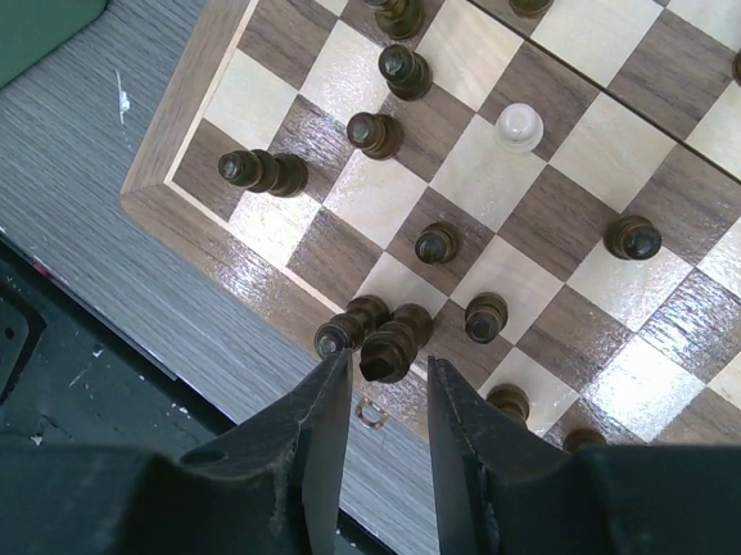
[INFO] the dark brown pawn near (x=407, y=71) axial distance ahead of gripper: 7 centimeters.
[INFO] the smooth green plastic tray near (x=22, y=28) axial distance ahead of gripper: 14 centimeters.
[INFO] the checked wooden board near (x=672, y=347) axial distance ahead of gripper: 2 centimeters.
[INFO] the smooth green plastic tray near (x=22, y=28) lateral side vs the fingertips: Left.
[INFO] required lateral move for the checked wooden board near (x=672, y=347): Right.
